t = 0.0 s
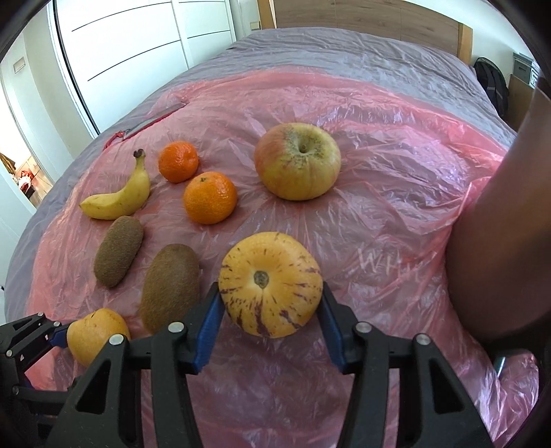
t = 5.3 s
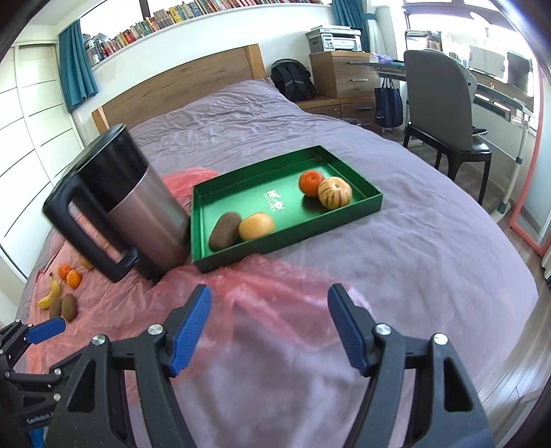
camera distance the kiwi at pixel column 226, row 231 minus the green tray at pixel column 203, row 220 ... -78 mm
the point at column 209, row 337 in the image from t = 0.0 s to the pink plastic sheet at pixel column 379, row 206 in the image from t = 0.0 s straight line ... 148 mm
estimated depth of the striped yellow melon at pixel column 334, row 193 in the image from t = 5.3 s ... 303 mm
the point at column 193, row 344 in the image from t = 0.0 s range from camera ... 69 mm
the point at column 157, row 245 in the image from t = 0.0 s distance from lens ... 165 mm
